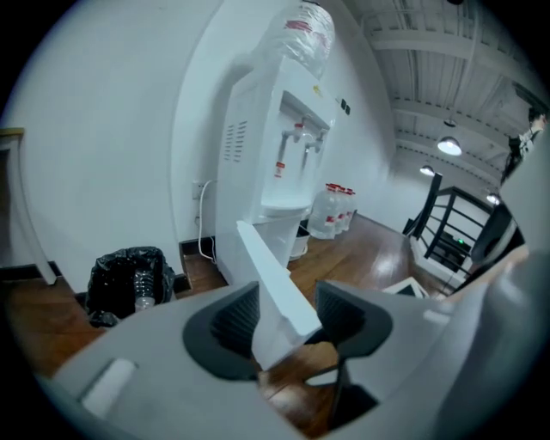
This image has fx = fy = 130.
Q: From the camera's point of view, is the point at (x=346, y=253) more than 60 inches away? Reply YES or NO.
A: NO
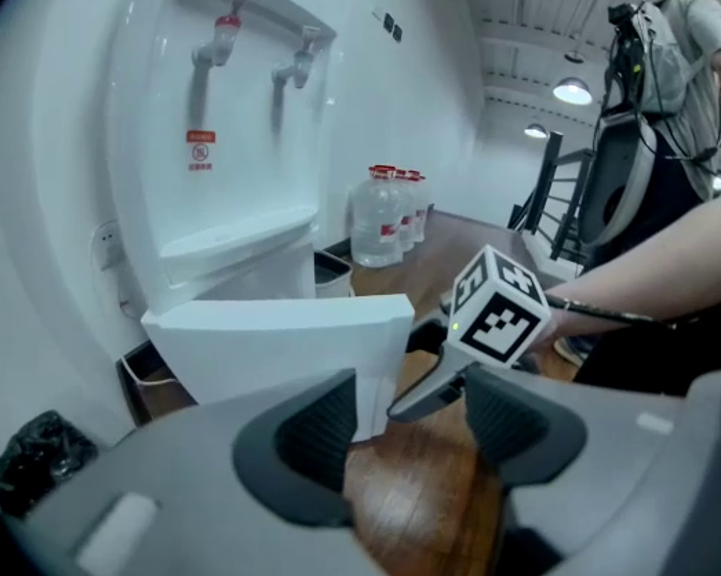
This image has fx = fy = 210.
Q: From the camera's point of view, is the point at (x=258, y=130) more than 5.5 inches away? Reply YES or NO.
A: YES
